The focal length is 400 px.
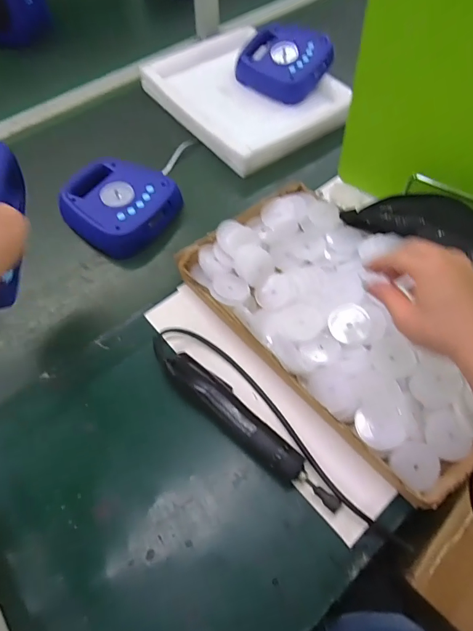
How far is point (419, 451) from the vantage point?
429mm

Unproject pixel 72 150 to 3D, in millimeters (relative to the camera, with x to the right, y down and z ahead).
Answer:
(-342, -344, 838)

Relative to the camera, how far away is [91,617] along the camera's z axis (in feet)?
1.255

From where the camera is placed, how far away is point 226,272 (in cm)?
56.0

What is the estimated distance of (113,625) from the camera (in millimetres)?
379

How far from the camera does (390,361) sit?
0.475m

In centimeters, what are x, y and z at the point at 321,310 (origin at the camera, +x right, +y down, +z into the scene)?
(11.0, -0.6, 51.9)

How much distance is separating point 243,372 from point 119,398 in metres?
0.158

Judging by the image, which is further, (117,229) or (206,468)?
(117,229)

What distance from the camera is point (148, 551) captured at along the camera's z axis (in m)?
0.411

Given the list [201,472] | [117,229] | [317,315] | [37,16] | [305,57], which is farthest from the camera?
[37,16]

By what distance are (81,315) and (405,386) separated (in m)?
0.437

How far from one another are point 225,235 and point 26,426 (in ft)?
1.170

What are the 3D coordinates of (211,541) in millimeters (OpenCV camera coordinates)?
(-26, 235, 417)

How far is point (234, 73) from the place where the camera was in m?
0.818

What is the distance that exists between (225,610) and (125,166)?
0.625m

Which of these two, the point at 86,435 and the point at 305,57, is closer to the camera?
the point at 86,435

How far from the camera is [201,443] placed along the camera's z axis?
18.45 inches

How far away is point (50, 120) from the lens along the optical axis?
806 millimetres

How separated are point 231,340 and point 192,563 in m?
0.257

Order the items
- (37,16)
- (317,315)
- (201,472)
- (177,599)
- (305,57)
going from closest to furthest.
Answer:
(177,599)
(201,472)
(317,315)
(305,57)
(37,16)

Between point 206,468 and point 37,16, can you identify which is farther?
point 37,16

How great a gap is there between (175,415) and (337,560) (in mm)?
231
